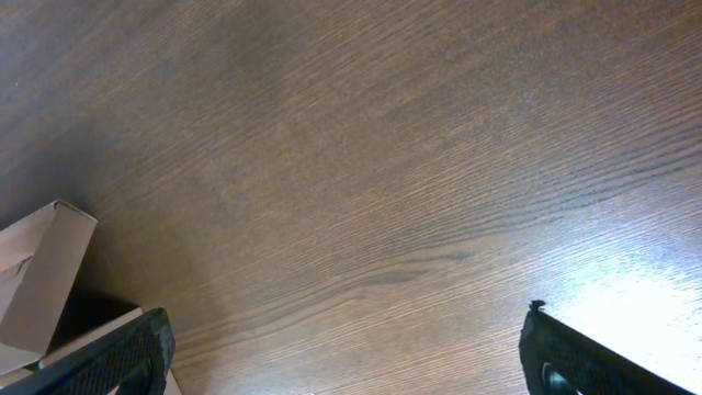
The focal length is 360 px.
- end effector to the box near <45, 240> axial: 19 cm
- the box near <45, 240> left-right relation to gripper: Left
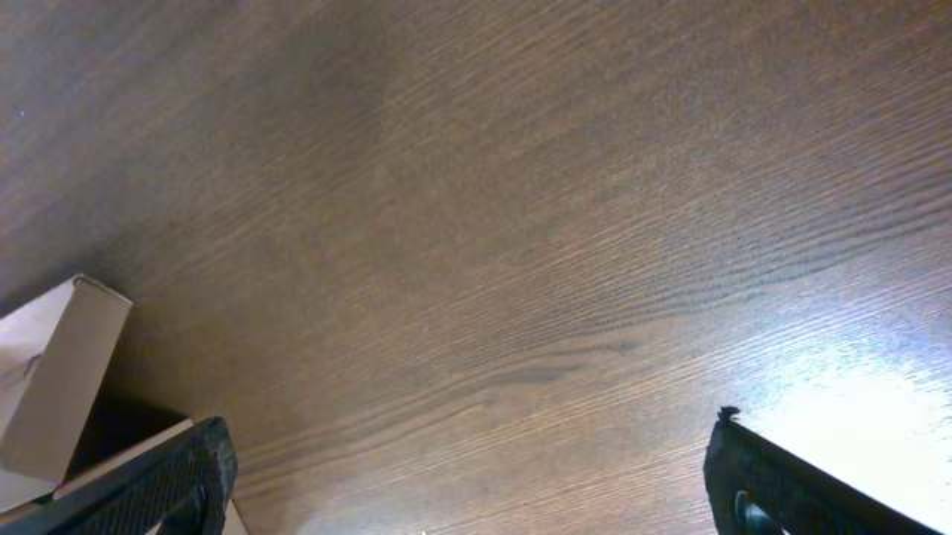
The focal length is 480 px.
- end effector to the box near <61, 329> axial: 19 cm
- the box near <61, 329> left-right relation to gripper: Left
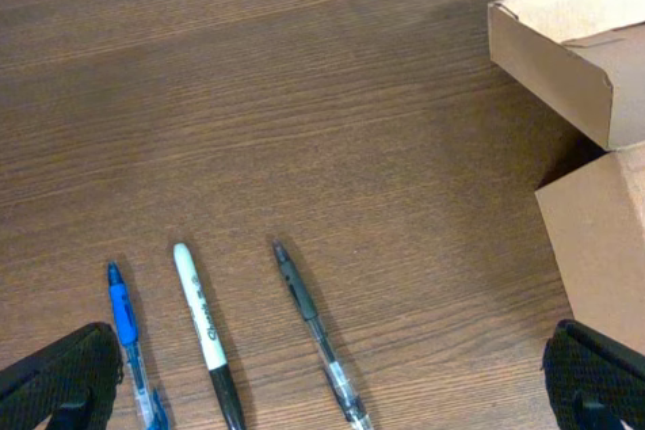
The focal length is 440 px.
- end effector to the blue pen near <151, 410> axial: 12 cm
- the blue pen near <151, 410> left-right relation to gripper: Left
